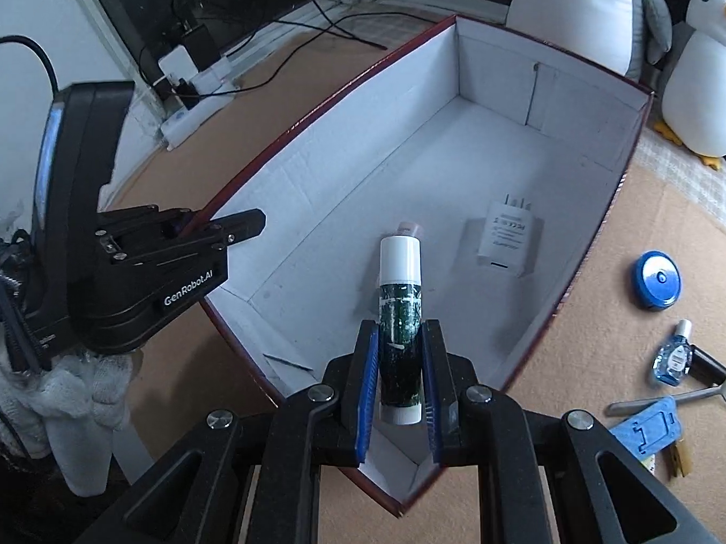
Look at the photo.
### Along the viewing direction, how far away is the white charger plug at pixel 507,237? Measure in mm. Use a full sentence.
In this image, the depth of the white charger plug at pixel 507,237 is roughly 226 mm.

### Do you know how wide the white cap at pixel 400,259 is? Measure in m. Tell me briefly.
The white cap at pixel 400,259 measures 0.015 m across.

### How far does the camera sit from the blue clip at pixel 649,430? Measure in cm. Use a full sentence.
Seen from the camera, the blue clip at pixel 649,430 lies at a depth of 15.3 cm.

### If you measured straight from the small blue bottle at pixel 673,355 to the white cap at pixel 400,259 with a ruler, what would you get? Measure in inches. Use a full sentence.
A straight line from the small blue bottle at pixel 673,355 to the white cap at pixel 400,259 would be 8.8 in long.

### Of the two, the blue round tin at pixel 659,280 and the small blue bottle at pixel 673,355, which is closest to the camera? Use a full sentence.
In the depth comparison of the blue round tin at pixel 659,280 and the small blue bottle at pixel 673,355, the closer one is the small blue bottle.

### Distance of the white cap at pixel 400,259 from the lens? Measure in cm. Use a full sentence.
The white cap at pixel 400,259 has a depth from the camera of 12.2 cm.

